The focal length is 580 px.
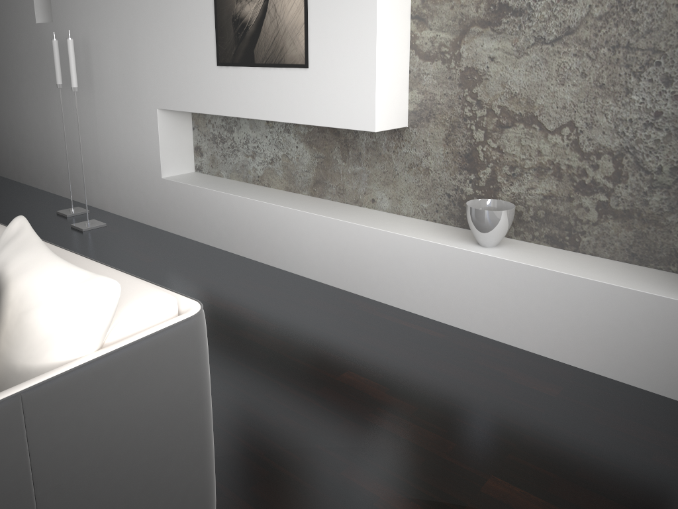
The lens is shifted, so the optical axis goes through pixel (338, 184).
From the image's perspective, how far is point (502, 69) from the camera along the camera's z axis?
2651 mm

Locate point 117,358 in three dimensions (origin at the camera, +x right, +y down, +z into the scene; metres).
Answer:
(-0.45, 0.36, 1.19)

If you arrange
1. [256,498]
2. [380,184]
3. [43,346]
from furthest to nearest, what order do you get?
[380,184] → [256,498] → [43,346]

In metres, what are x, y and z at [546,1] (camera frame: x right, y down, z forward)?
(0.88, -0.78, 2.48)

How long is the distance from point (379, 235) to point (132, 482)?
1.83 m

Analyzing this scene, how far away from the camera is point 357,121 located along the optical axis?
2884 mm

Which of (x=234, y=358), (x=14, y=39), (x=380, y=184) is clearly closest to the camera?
(x=234, y=358)

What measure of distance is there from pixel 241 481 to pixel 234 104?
2215 mm

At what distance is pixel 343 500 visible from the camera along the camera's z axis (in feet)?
5.47

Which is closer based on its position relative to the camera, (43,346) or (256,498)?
(43,346)

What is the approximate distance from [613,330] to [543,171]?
28.8 inches

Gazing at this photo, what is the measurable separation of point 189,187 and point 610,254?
2590 millimetres

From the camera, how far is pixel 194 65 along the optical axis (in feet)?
11.9

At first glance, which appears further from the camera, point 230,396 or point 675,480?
point 230,396

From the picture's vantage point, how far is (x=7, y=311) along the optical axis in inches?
48.4

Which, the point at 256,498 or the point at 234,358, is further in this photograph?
the point at 234,358

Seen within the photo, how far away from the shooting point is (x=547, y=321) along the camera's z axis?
242cm

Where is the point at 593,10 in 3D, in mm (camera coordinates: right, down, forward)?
(1032, -703, 2364)

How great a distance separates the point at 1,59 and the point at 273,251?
3809 mm

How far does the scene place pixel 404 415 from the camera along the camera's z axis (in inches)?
81.2

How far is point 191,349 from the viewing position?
1343 millimetres

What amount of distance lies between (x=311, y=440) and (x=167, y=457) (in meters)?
0.71

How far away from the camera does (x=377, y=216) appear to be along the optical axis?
124 inches
